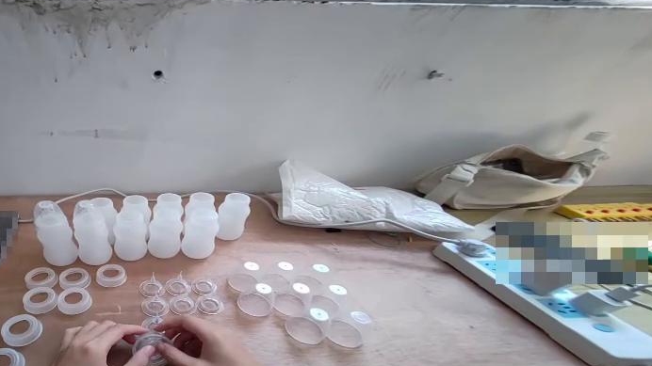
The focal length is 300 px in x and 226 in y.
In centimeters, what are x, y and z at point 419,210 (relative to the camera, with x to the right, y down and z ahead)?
(14.6, 7.0, 69.4)

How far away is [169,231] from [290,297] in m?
0.208

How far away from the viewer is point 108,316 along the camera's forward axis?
27.9cm

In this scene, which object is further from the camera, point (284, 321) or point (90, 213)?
point (284, 321)

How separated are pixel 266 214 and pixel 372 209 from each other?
0.538 ft

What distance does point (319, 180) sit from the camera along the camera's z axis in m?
0.627

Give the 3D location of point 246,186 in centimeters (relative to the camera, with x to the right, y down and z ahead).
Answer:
(-14.6, 0.3, 68.7)

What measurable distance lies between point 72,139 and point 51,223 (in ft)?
0.864

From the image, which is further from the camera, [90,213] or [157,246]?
[157,246]

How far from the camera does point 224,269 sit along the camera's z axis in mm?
433

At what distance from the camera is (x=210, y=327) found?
0.869ft

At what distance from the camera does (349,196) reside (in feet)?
2.023

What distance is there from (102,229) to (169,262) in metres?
0.128

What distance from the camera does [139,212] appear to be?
0.359m

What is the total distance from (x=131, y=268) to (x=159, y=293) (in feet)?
0.240

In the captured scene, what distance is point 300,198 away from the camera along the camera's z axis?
584 mm

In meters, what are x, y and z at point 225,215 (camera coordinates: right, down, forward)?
(-0.135, 0.063, 0.481)

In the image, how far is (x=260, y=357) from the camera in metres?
0.320

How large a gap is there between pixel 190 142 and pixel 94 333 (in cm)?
46.5

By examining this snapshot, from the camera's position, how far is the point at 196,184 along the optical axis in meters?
0.622
